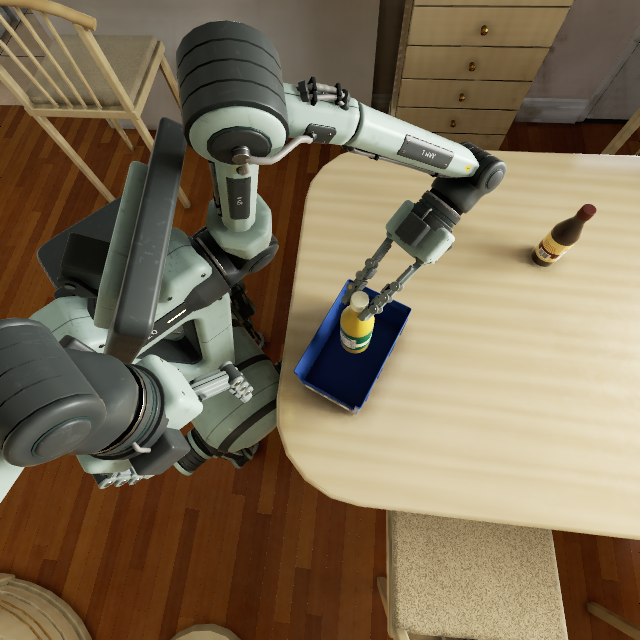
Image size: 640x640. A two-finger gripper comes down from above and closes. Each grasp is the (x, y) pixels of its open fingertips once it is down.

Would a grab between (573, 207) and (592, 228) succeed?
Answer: Yes

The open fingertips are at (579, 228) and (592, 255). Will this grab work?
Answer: No

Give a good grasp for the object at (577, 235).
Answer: [[567, 217], [592, 222]]

